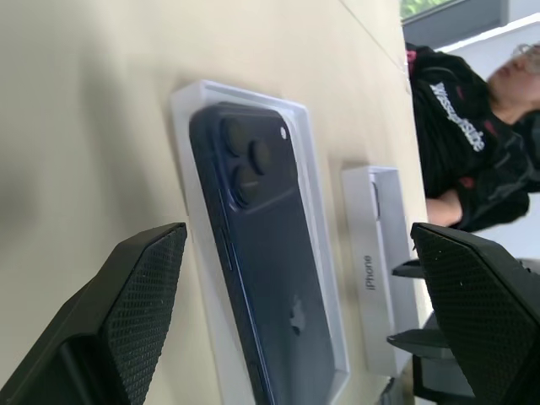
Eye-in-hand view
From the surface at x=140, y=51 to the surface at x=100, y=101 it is 0.029 m.
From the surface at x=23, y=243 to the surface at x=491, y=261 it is 0.120 m.
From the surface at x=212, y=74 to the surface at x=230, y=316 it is 0.112 m.
